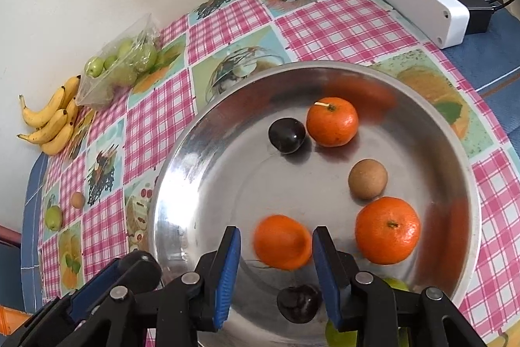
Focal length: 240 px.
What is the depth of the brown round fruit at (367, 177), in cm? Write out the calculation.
Physical size ≈ 2.7 cm
Edges: (360, 200), (374, 159)
Size in the image = √((374 − 360)² + (200 − 159)²) = 43 px
Distance = focal length × physical size / size in the image = 240 × 2.7 / 43 = 15.1 cm
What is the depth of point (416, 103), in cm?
13.0
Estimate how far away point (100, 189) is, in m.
0.272
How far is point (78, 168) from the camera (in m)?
0.320
